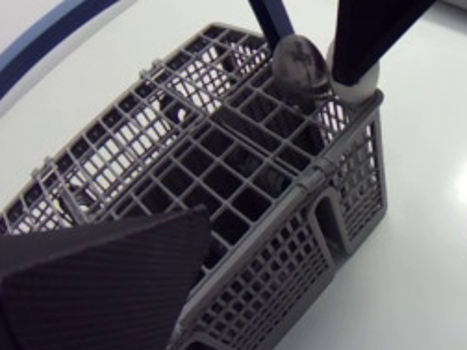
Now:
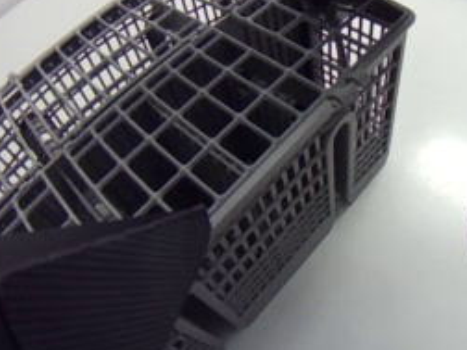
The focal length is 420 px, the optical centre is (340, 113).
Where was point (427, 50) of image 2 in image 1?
[441, 93]
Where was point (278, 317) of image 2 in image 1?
out of view
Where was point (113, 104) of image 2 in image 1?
[137, 188]
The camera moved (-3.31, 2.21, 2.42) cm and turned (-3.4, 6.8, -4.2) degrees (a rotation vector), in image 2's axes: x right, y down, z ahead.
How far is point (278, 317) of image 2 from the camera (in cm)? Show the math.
In image 1: out of view, so can't triangulate
Estimated depth ≈ 21.6 cm
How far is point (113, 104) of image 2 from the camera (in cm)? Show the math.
In image 1: (137, 188)
Lens distortion: too large to triangulate
Estimated depth ≈ 15.7 cm
